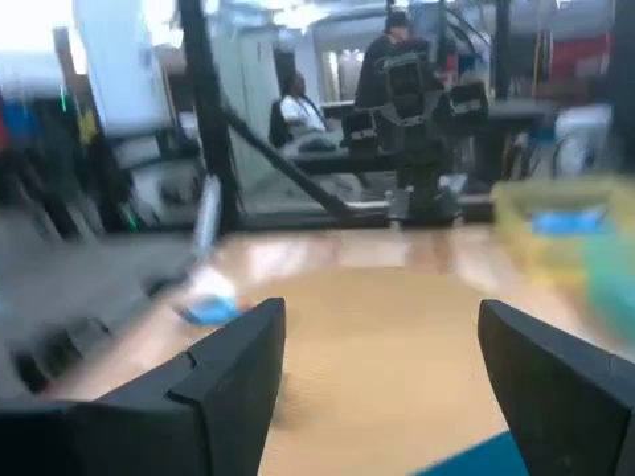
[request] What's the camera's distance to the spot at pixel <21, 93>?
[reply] Roughly 293.6 cm from the viewpoint.
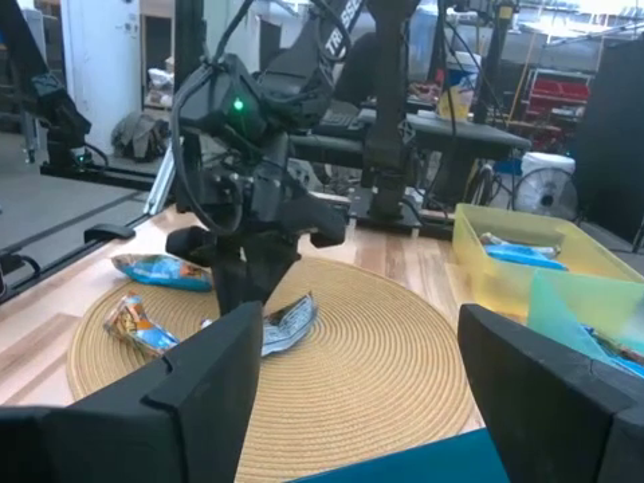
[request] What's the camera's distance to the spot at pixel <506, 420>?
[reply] Roughly 8.4 cm from the viewpoint.
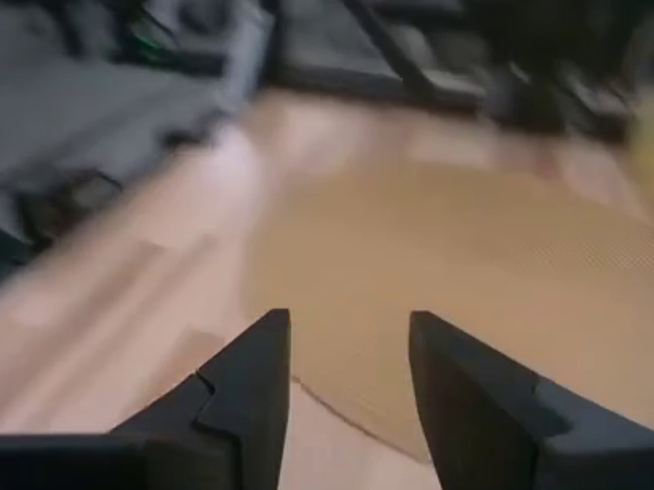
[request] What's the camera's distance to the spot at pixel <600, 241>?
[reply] Roughly 46.0 cm from the viewpoint.
